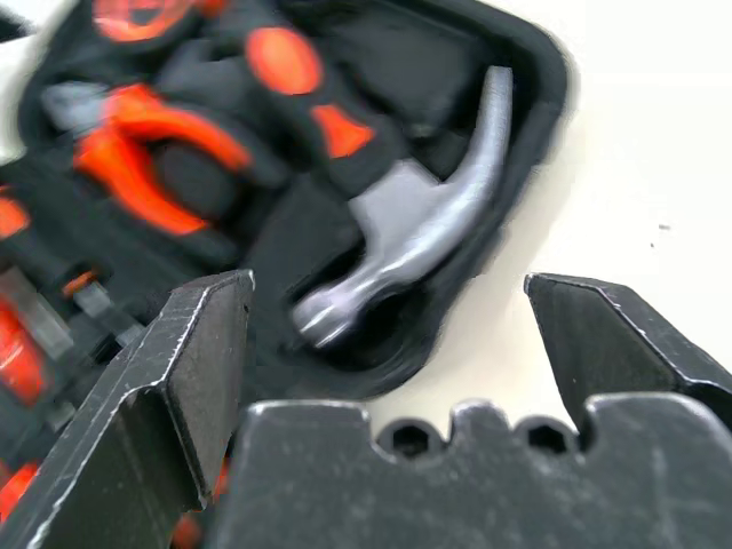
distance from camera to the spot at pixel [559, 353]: 9.1 centimeters
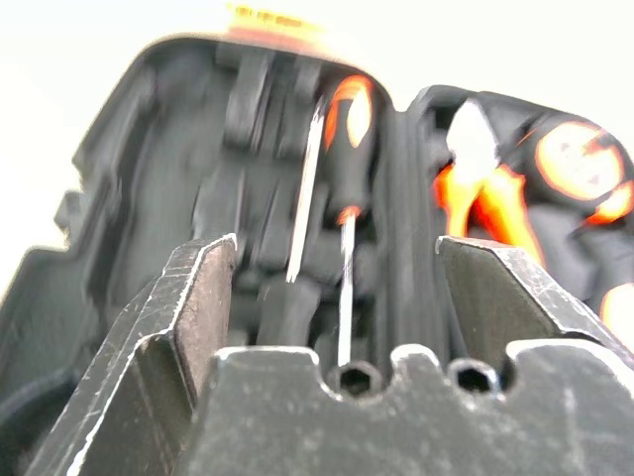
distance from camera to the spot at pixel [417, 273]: 17.1 centimeters
